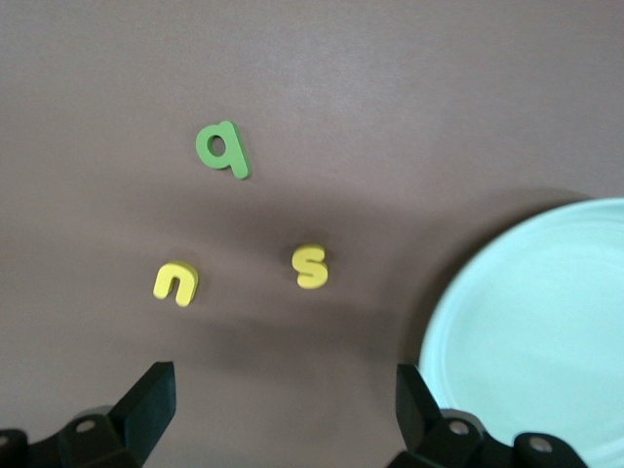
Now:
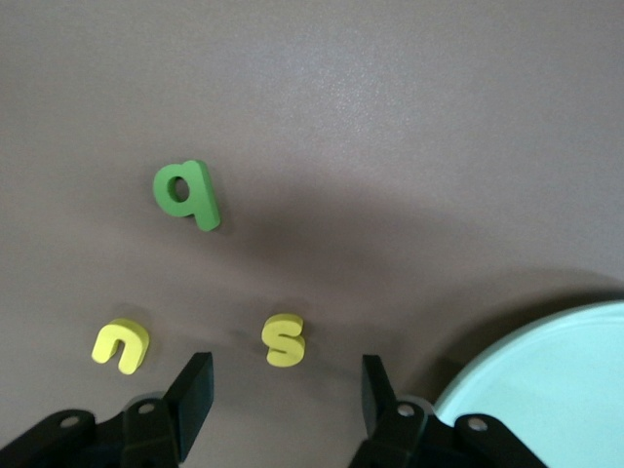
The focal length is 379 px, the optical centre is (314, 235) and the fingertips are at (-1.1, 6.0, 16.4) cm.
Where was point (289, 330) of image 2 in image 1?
[315, 255]
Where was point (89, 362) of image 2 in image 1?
[151, 298]
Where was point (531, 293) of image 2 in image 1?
[510, 211]
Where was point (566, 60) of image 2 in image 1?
[522, 14]
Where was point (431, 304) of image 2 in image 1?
[429, 227]
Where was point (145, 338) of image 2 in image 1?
[196, 275]
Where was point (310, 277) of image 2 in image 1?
[328, 212]
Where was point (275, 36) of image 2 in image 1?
[285, 14]
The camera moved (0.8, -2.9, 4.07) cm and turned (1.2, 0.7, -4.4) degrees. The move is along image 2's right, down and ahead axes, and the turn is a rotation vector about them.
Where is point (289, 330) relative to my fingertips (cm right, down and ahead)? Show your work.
Match in image 1: (315, 255)
Lens distortion: small
With the camera's turn undone = (315, 255) rotated by (-1.2, -0.7, 4.4) degrees = (309, 263)
Shift in y = 263 - 330 = -67 px
Pixels from centre = 263 - 235 = 28 px
Depth = (focal length * move down - pixels from centre * move ahead) / shift = (379 * (-2.9) - 28 * 4.07) / (-67) = (-1099.1 - 113.96) / (-67) = -1213.06 / (-67) = 18.1 cm
Right of the camera = (x - centre x) * depth / focal length = (289 - 314) * 18.1 / 379 = -1.2 cm
Down from the camera = (y - centre y) * depth / focal length = (330 - 235) * 18.1 / 379 = 4.5 cm
Offset = (right, down, depth) - fingertips = (-1.2, 4.5, 18.1) - (-1.1, 6.0, 16.4) = (-0.1, -1.5, 1.7) cm
Would the fingertips close on that exact spot? no
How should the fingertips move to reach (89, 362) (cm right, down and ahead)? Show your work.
Match in image 1: (151, 298)
Lens distortion: small
With the camera's turn undone = (151, 298) rotated by (-1.2, -0.7, 4.4) degrees = (140, 294)
Shift in y = 294 - 362 = -68 px
Pixels from centre = 294 - 235 = 59 px
Depth = (focal length * move down - pixels from centre * move ahead) / shift = (379 * (-2.9) - 59 * 4.07) / (-68) = (-1099.1 - 240.13) / (-68) = -1339.23 / (-68) = 19.7 cm
Right of the camera ~ -11.9 cm
Down from the camera ~ 6.7 cm
Offset = (right, down, depth) - fingertips = (-11.9, 6.7, 19.7) - (-1.1, 6.0, 16.4) = (-10.8, 0.7, 3.3) cm
Would the fingertips close on that exact spot? no
